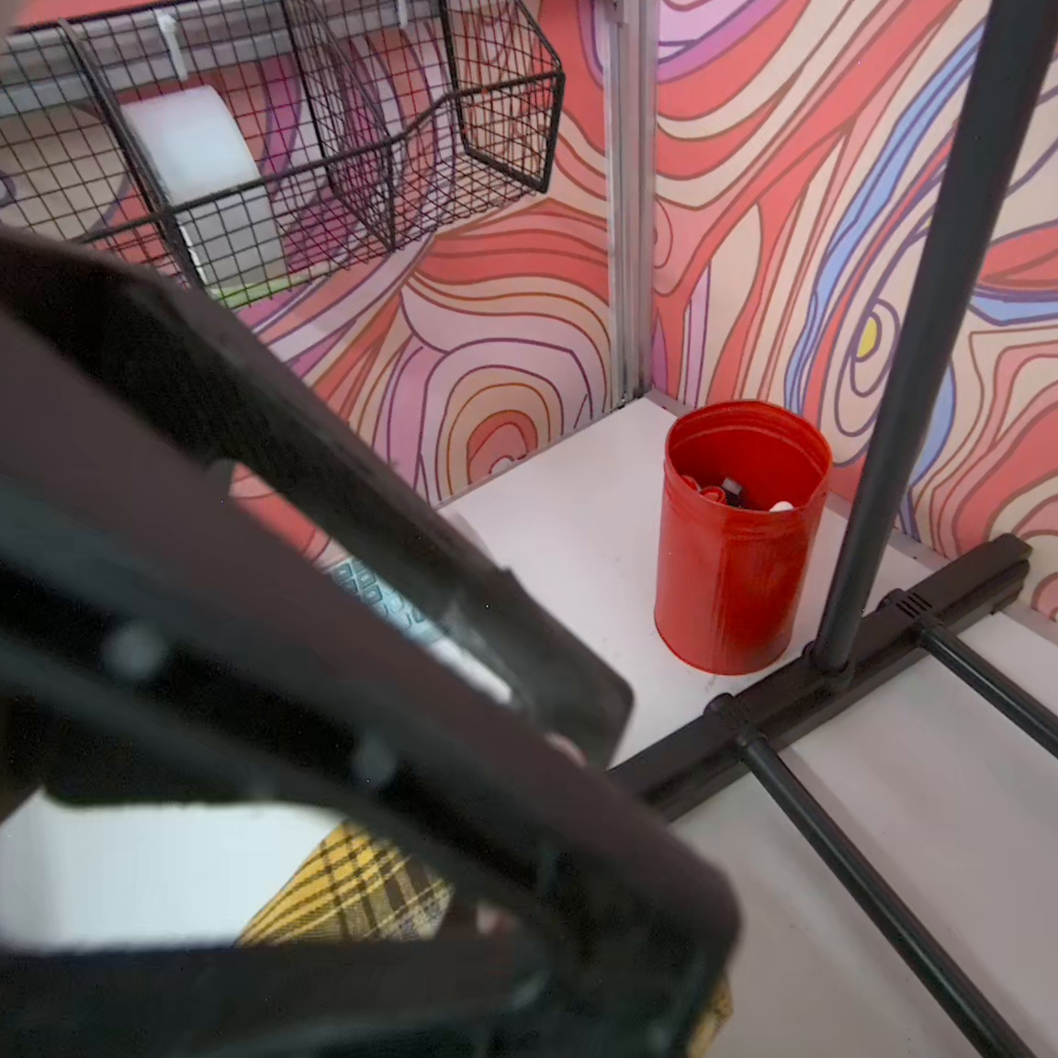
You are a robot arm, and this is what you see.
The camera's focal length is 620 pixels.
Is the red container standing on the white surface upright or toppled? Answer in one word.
Upright

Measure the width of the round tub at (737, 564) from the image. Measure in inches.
3.7 inches

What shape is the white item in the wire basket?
Roughly a cylinder, like a roll

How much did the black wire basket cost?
Can't tell from the photo

